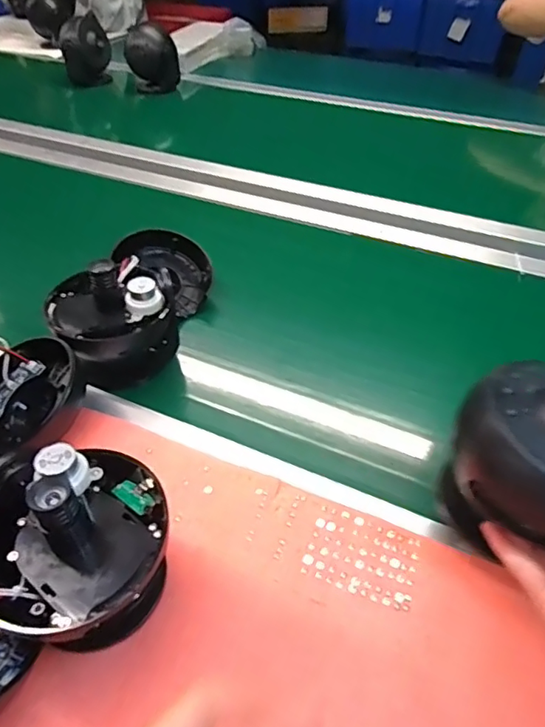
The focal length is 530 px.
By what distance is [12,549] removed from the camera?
0.315 metres

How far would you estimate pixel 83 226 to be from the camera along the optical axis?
1.458 meters

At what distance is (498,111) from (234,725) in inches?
60.65

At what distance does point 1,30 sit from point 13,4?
8.5 centimetres

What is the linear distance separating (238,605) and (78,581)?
0.362 feet

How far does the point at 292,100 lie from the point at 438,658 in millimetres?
1329

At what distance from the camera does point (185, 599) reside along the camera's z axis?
358 mm

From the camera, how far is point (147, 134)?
1310 millimetres

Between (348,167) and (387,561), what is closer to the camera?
(387,561)

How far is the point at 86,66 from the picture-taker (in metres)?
1.181

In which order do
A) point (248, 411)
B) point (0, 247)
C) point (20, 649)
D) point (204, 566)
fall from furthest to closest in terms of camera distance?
point (0, 247), point (248, 411), point (204, 566), point (20, 649)

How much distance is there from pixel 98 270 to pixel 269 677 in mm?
352

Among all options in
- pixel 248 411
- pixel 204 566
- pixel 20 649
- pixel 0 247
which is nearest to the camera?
pixel 20 649

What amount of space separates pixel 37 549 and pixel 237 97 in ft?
4.123

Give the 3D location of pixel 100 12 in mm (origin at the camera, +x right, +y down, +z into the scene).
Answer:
(-482, -981, 1481)

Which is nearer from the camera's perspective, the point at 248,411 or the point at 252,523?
the point at 252,523

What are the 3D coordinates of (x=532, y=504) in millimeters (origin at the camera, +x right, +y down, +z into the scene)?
(159, 86, 324)

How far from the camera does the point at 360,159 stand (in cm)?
145.3

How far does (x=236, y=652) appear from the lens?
0.335 meters

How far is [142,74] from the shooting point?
1156 millimetres

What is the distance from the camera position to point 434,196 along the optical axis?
147.3 cm

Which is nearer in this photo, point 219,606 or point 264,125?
point 219,606

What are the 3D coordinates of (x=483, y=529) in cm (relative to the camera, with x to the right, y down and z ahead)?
(13.9, 10.9, 34.9)
